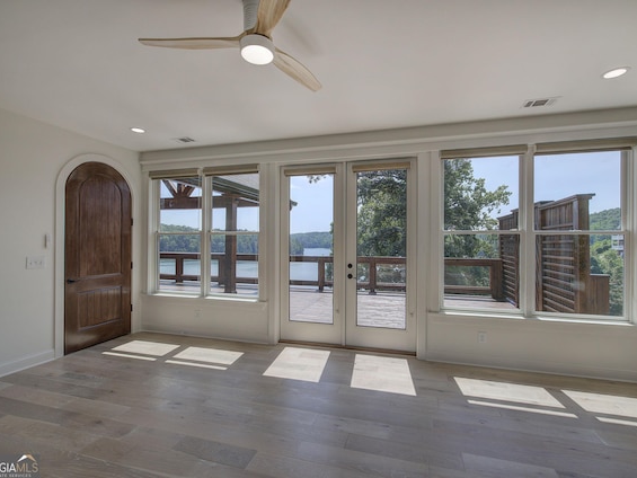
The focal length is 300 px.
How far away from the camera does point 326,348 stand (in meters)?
3.76

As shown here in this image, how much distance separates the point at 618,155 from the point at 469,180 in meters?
1.39

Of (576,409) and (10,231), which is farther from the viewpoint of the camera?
(10,231)

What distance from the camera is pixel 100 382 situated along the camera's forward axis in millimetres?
2937

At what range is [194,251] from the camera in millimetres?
4483

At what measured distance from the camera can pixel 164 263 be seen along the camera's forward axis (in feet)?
15.3

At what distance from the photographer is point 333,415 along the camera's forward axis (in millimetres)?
2363

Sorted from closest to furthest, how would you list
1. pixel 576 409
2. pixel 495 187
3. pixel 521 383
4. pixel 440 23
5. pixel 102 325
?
pixel 440 23 < pixel 576 409 < pixel 521 383 < pixel 495 187 < pixel 102 325

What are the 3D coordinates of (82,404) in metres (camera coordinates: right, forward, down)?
(-1.93, 2.57, 1.35)

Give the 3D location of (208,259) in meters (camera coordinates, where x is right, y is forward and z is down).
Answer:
(-1.57, 4.40, 0.30)

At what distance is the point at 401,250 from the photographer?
3637 millimetres

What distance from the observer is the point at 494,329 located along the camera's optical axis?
10.5 ft

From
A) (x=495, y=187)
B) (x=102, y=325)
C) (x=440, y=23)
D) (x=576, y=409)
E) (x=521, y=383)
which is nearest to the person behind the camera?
(x=440, y=23)

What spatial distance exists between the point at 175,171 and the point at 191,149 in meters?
0.42

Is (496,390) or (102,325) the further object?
(102,325)

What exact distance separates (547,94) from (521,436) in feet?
8.93

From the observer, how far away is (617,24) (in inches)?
67.4

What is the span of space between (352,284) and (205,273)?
212 centimetres

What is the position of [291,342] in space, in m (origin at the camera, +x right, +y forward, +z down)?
(-0.35, 4.01, 1.35)

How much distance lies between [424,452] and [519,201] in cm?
269

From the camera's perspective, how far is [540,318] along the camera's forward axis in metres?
3.12

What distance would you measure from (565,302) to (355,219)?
2423mm

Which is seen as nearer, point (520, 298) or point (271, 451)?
point (271, 451)
